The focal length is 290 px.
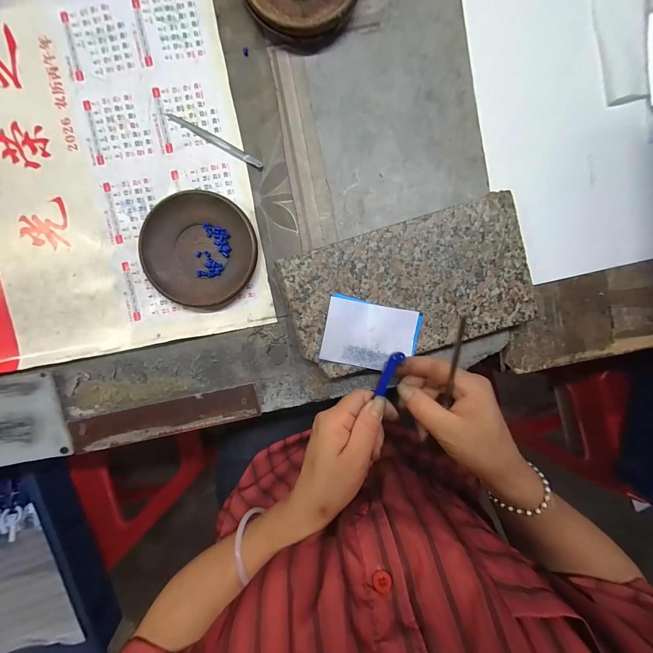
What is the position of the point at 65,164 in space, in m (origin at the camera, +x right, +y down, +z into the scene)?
(-0.268, -0.167, 0.300)

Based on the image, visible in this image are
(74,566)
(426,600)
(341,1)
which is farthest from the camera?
(74,566)

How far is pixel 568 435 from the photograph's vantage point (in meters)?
0.61

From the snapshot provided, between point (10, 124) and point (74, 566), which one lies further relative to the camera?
point (74, 566)

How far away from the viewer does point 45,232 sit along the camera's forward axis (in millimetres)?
304

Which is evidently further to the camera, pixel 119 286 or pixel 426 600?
pixel 119 286

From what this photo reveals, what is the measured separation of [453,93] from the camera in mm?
304

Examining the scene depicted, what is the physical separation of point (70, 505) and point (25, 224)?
459 mm

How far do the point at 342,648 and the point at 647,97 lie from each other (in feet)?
1.83

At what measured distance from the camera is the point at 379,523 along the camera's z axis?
230mm

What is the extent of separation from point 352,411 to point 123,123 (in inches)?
14.43

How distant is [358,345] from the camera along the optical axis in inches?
11.69

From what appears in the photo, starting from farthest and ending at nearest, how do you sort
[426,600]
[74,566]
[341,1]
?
[74,566], [341,1], [426,600]

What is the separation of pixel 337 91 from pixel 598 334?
396 millimetres

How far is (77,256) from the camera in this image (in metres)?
0.31

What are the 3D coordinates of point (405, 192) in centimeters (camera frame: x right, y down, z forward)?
(8.5, -14.3, 31.2)

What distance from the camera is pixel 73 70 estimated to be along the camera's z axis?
0.29 meters

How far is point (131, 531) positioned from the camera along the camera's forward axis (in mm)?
615

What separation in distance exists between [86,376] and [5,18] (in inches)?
14.27

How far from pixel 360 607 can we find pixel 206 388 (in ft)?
0.76

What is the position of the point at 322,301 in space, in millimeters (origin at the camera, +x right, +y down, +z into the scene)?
(-4, -25, 295)

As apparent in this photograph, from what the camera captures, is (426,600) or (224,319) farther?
(224,319)

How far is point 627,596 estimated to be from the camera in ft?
0.77
